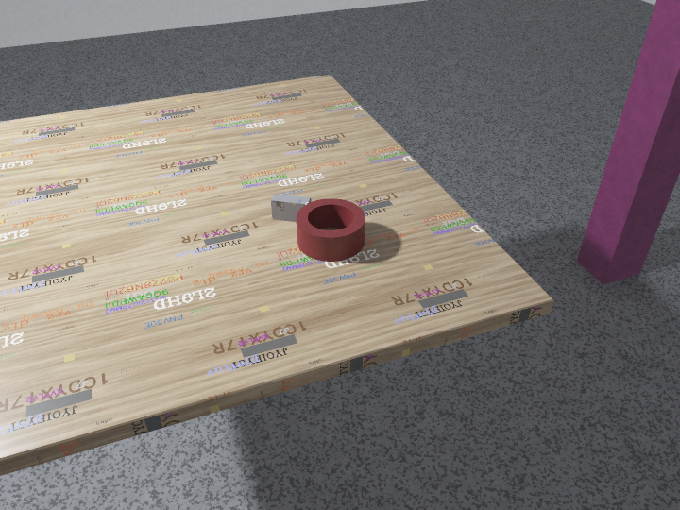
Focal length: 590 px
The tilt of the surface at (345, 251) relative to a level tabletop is 90°.
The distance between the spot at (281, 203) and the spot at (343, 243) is 15 centimetres.
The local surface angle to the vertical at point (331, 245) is 0°.
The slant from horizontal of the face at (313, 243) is 90°.
